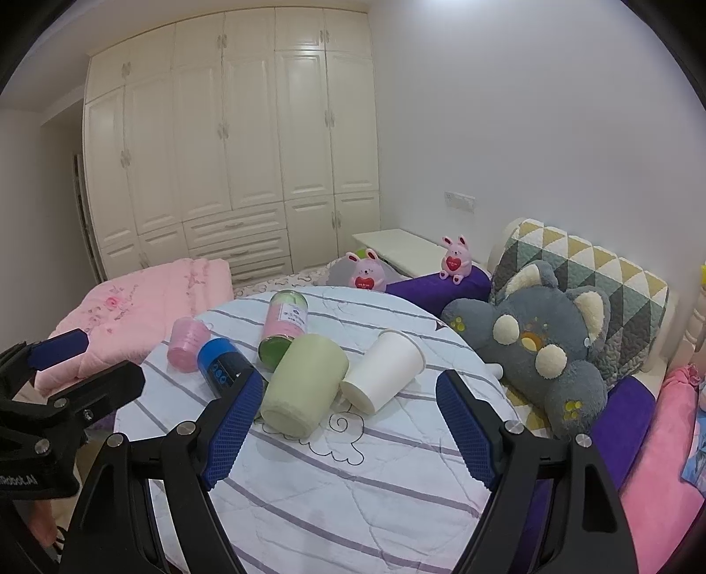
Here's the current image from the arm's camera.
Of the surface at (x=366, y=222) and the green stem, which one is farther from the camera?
not in frame

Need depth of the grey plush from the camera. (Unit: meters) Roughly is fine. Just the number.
0.6

